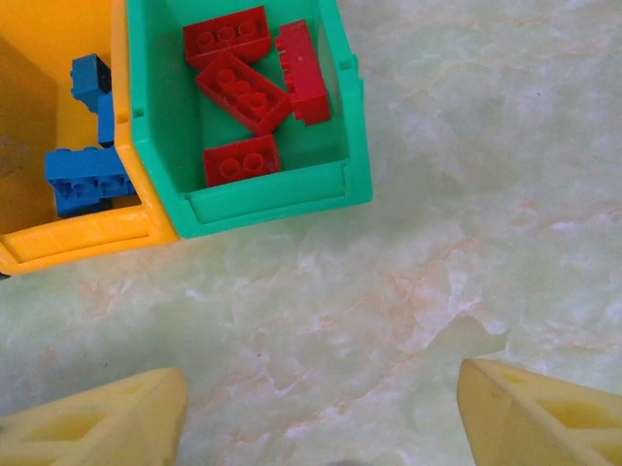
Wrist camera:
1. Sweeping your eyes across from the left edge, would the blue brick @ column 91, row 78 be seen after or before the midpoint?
before
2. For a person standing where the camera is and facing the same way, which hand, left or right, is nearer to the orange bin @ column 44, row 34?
left
